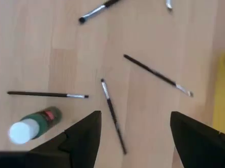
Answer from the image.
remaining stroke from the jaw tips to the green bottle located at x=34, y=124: 8.4 centimetres
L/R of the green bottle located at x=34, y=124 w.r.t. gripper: left
